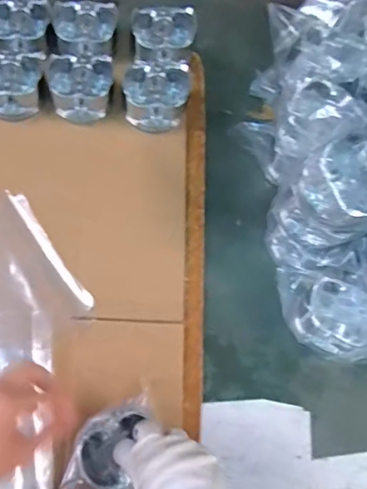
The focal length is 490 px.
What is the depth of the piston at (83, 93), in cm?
60.9
